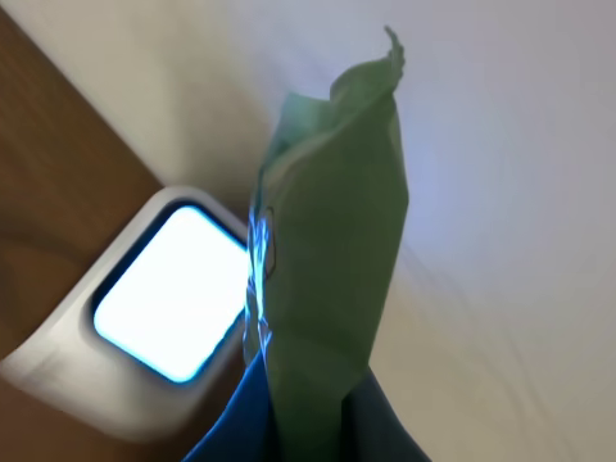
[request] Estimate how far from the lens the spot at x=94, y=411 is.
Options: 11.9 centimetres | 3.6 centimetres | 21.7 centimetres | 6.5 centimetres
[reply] 21.7 centimetres
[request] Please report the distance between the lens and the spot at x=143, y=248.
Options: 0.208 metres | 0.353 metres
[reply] 0.208 metres
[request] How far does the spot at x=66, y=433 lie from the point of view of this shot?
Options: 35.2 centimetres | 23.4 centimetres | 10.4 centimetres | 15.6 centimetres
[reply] 23.4 centimetres
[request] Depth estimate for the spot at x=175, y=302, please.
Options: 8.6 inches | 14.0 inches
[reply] 8.6 inches
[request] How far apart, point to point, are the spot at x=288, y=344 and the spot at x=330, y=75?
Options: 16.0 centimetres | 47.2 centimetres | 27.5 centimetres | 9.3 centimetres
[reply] 16.0 centimetres
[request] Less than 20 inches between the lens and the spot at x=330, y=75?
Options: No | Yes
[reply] Yes
